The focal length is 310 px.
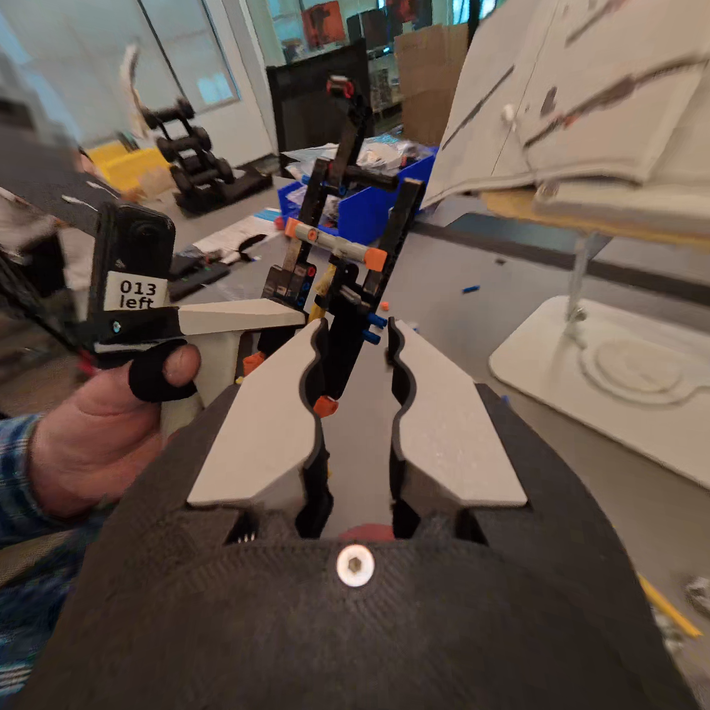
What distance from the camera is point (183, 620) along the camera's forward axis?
1.75 inches

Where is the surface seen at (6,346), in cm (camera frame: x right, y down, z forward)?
(-236.0, -6.2, 214.8)

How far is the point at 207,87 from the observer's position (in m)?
4.097

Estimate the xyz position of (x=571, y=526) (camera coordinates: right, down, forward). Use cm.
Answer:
(4.1, 3.2, 5.9)

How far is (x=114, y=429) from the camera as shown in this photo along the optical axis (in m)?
0.186

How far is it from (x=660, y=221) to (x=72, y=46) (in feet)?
17.889

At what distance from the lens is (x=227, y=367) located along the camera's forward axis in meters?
0.166

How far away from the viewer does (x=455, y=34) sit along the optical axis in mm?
2496

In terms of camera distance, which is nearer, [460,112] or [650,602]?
[650,602]

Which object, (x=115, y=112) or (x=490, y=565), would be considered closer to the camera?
(x=490, y=565)

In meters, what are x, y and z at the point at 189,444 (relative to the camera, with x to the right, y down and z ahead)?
(-0.039, 0.021, 0.074)

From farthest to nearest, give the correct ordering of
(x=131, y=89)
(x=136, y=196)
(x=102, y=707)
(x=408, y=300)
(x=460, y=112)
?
1. (x=131, y=89)
2. (x=136, y=196)
3. (x=408, y=300)
4. (x=460, y=112)
5. (x=102, y=707)

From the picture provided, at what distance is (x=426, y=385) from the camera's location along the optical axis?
93 millimetres

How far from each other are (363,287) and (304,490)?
93 mm

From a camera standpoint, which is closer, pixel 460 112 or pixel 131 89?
pixel 460 112

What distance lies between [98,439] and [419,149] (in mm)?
685

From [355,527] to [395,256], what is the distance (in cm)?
22.0

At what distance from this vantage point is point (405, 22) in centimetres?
436.9

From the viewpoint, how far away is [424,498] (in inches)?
2.76

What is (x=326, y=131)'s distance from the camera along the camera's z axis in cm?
128.9

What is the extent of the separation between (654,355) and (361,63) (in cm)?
138.8

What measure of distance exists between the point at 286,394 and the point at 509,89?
329mm

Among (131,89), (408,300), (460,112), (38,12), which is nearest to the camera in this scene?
(460,112)
